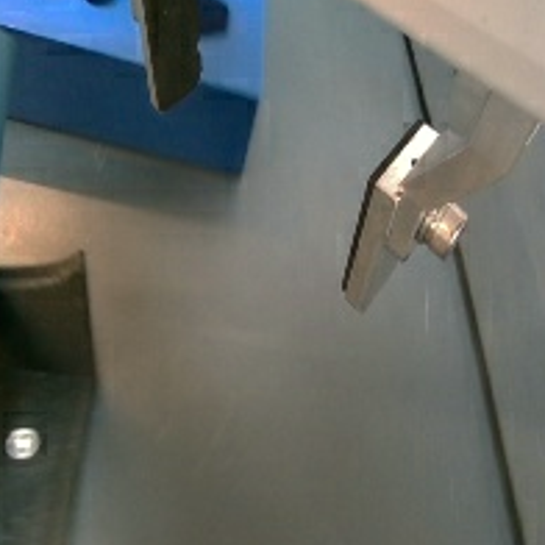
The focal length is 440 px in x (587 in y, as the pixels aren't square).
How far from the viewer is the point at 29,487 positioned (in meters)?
0.166

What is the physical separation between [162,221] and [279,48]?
163 mm

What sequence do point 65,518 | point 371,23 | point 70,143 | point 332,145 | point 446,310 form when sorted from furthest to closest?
point 371,23 → point 332,145 → point 446,310 → point 70,143 → point 65,518

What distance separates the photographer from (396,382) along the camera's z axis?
243mm

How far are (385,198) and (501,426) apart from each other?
174 millimetres

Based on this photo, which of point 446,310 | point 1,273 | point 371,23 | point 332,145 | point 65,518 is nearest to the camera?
point 1,273

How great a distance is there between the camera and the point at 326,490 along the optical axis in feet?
0.682

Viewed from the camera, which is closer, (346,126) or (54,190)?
(54,190)

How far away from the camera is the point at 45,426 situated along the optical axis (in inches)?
6.97

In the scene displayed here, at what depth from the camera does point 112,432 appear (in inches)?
7.51

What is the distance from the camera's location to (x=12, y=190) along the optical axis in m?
0.225

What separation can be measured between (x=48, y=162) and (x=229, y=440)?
0.156 metres

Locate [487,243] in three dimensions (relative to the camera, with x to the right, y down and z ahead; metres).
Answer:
(0.134, -0.014, 0.281)

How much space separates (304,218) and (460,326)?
0.106m

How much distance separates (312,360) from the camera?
0.770 feet

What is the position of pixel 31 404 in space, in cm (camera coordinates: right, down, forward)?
(-10.3, 4.3, 17.9)

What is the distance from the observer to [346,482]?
0.696ft

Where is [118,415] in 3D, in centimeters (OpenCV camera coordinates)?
(-7.0, 4.9, 19.4)

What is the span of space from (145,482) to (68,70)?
0.164 m

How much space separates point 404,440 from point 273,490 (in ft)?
0.243

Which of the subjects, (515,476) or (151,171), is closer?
(515,476)

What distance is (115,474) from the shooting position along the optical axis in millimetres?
184

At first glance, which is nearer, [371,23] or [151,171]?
[151,171]
